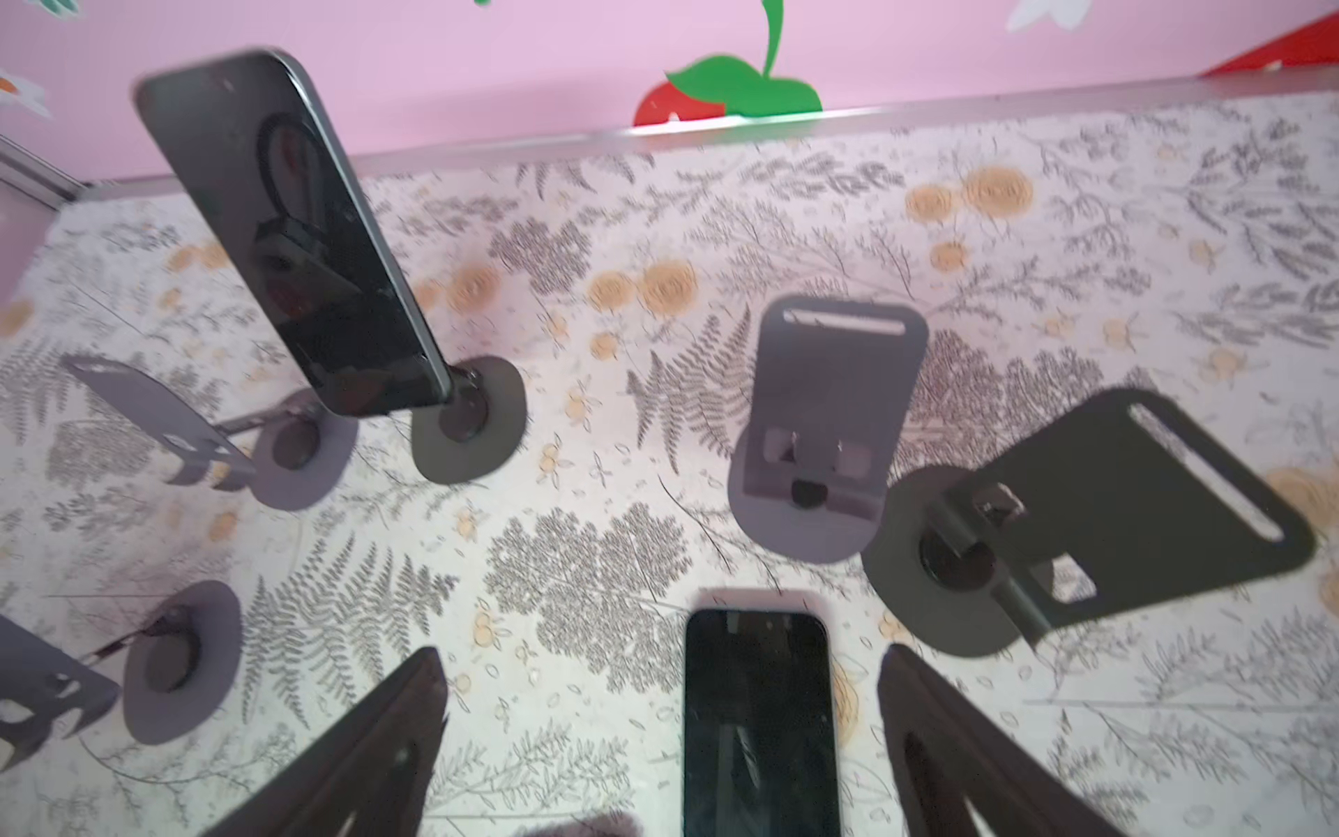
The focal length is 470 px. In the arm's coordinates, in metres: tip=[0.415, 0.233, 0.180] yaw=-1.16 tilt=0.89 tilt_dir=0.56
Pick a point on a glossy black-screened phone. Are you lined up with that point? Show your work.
Glossy black-screened phone: at (760, 736)
Where the gripper would land if lowered straight down: (714, 645)
Gap right in the image ≈ 0.019 m
Gap up in the image ≈ -0.037 m
Image right, in the arm's axes = (cos(yaw), sin(yaw)) = (cos(-1.16), sin(-1.16)) = (0.399, -0.917)
Image up, in the arm's axes = (-sin(yaw), cos(yaw)) = (0.917, 0.399)
Move = gap right * image right + gap up * image up = 0.019 * (0.399, -0.917) + (-0.037) * (0.917, 0.399) = (-0.026, -0.032) m
Target = tip + move = (0.415, 0.233) + (-0.026, -0.032) = (0.389, 0.201) m
Distance to move = sqrt((-0.026)^2 + (-0.032)^2) = 0.041 m
Lined up (within 0.02 m)? 0.041 >= 0.02, so no
